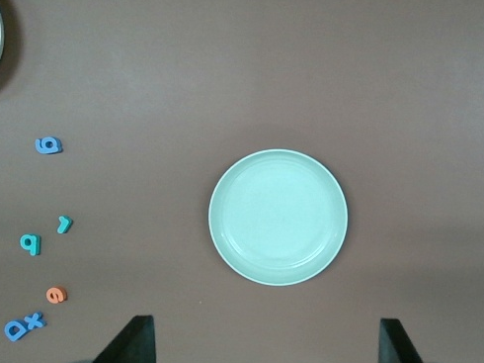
How far forward is the green plate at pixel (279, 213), measured from the fingertips along where the gripper points (cm)? Leave out the unit.
Answer:
40.4
Is the green plate on the gripper's line, within 3.9 cm? Answer yes or no.
Answer:
Yes.
